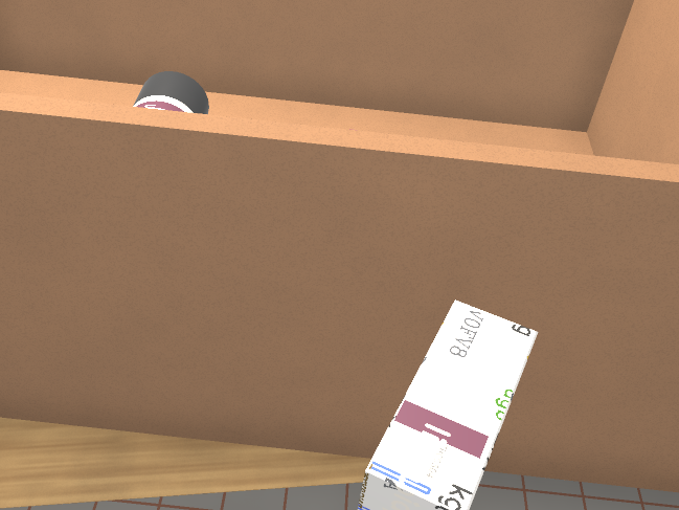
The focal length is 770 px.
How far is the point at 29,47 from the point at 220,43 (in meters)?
0.18

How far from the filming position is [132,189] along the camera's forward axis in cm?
33.6

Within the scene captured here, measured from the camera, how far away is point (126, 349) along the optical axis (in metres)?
0.41

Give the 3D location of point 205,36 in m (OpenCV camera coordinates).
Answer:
(-0.123, -0.201, 0.706)

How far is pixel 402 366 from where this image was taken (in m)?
0.40

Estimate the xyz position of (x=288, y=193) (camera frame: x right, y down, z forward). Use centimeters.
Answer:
(-2.2, -2.7, 33.2)

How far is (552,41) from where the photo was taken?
2.262ft

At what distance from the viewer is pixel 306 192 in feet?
1.09

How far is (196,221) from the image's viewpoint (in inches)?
13.63

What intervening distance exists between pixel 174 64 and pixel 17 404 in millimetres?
387

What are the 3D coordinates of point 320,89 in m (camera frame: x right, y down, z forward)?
(-0.018, -0.158, 0.736)

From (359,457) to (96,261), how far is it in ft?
0.65

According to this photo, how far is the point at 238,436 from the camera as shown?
0.46 m

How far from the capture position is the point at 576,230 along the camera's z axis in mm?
336

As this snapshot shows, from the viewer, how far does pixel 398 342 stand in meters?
0.39

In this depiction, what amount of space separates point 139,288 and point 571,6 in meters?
0.47
